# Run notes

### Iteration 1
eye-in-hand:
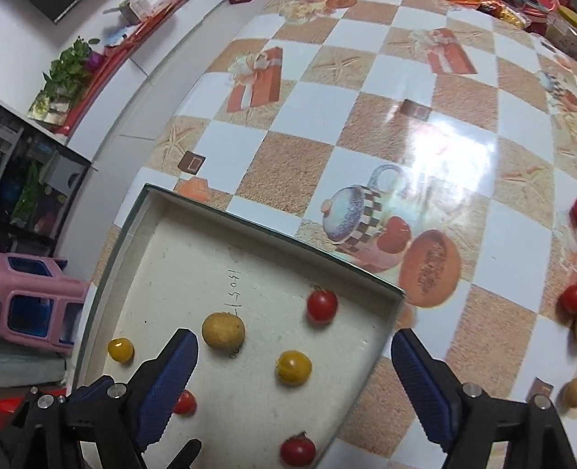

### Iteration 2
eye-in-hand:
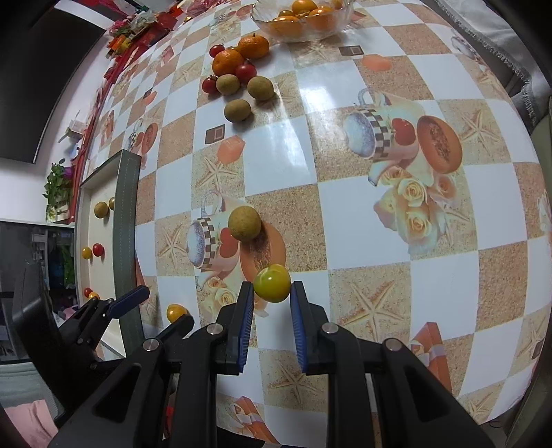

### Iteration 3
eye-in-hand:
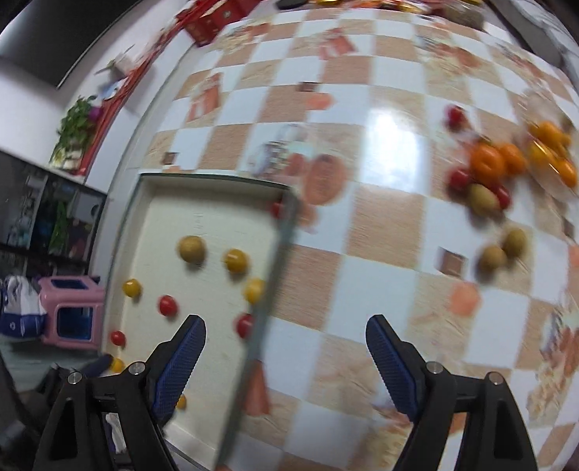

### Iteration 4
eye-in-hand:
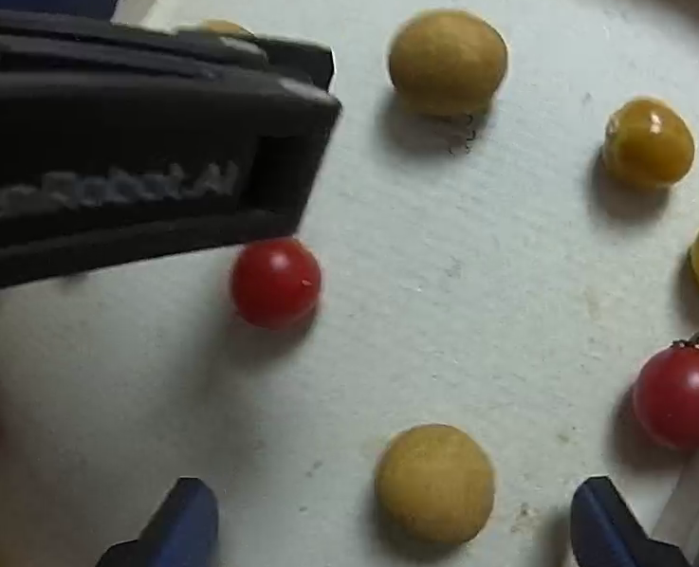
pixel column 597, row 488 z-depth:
100 mm
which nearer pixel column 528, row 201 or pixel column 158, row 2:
pixel column 528, row 201
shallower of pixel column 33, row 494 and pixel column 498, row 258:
pixel column 498, row 258
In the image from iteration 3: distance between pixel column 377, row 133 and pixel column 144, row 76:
1702 mm
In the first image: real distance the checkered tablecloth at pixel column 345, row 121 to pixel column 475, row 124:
112 mm
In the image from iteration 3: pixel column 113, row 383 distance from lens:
54 mm
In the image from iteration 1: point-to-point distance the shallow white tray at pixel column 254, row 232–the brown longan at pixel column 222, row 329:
65 mm
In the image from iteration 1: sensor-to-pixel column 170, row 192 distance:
194 mm
